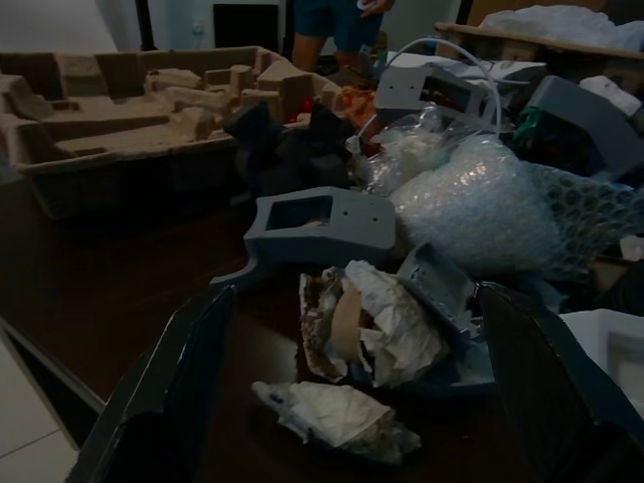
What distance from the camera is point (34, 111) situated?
0.411 meters

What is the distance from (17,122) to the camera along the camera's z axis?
0.319m

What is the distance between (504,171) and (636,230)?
101 millimetres

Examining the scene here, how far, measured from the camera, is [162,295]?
0.907 ft

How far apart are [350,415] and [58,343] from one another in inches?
6.85

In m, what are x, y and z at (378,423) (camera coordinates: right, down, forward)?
(0.027, 0.087, 0.188)

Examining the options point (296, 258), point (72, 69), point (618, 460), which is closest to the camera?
point (618, 460)

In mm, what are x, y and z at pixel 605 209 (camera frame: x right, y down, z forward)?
(192, -17, 275)

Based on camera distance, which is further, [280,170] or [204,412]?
[280,170]

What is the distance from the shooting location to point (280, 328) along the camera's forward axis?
10.16 inches

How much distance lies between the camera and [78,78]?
46.3cm

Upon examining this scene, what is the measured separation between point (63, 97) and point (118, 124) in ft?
0.288

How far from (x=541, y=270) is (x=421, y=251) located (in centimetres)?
9.7

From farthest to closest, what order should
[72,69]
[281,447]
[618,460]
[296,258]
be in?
[72,69] > [296,258] > [281,447] > [618,460]

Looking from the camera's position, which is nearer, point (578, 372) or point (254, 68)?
point (578, 372)

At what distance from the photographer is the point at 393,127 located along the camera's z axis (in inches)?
13.94

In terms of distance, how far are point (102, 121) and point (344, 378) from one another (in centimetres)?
37.0

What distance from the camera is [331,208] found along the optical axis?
28.4 cm

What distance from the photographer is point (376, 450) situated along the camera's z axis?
187mm

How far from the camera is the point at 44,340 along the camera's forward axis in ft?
0.785

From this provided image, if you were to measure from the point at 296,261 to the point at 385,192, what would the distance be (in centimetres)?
9.7

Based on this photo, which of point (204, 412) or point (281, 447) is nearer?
point (204, 412)

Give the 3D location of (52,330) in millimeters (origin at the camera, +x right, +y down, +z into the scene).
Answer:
(-160, 58, 247)
